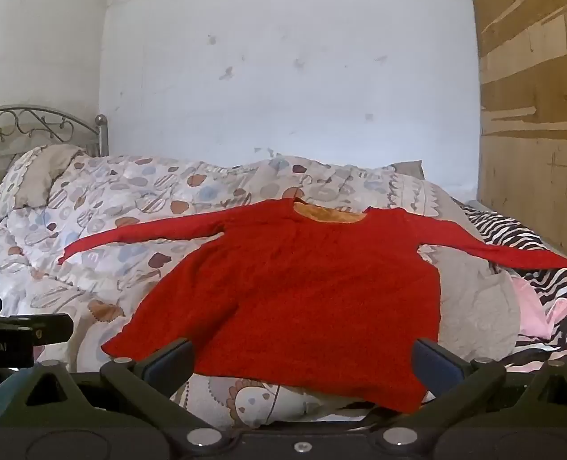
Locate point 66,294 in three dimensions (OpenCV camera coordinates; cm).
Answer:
(-36.0, 9.7, 45.9)

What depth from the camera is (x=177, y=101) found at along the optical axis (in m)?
1.849

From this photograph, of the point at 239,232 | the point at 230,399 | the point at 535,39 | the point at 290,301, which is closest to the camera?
the point at 230,399

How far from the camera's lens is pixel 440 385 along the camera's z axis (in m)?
0.095

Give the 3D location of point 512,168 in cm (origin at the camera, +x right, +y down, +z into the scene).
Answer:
(93.3, -27.9, 112.8)

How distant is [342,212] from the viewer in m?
0.744

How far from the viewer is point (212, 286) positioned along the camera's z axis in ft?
1.364

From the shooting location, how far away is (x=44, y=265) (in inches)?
25.00

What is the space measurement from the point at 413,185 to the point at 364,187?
0.150 m

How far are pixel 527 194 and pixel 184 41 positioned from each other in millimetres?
1957

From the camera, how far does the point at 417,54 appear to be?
148.6cm

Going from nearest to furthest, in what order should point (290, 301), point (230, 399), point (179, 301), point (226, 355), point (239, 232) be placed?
point (230, 399)
point (226, 355)
point (290, 301)
point (179, 301)
point (239, 232)

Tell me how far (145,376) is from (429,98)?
180.5 centimetres

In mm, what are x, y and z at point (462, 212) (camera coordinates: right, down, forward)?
(456, -52, 772)

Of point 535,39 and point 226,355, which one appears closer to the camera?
point 226,355

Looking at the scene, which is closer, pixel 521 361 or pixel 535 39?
pixel 521 361

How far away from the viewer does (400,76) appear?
5.054 ft

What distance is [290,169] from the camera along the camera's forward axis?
978 millimetres

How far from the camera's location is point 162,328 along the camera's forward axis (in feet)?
1.157

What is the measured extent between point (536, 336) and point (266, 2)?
6.439ft

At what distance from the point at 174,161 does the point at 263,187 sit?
391 millimetres

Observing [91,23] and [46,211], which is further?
[91,23]

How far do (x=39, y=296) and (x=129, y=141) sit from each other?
1783 mm
